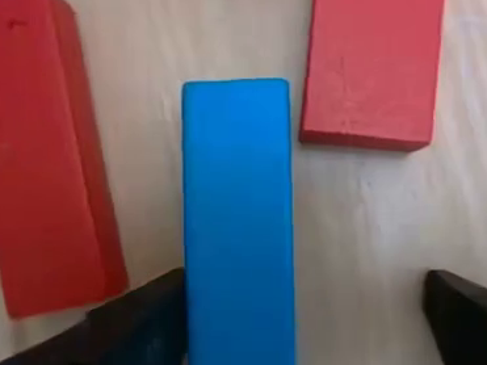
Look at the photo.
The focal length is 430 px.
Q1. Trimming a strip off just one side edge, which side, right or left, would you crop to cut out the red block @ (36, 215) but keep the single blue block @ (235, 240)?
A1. left

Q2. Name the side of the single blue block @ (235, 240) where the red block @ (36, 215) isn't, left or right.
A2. right

